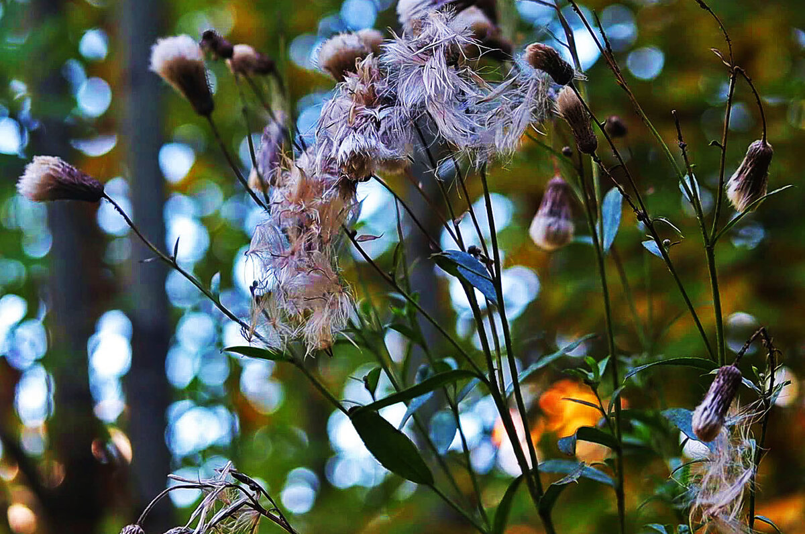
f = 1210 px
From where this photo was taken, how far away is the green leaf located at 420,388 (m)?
approx. 0.264 meters

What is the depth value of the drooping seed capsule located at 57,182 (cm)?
approx. 30.5 centimeters

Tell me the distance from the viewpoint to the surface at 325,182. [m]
approx. 0.267 meters

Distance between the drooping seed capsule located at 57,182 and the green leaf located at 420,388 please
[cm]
approx. 11.1 centimeters

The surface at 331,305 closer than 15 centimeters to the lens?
no

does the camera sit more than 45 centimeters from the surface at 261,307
no

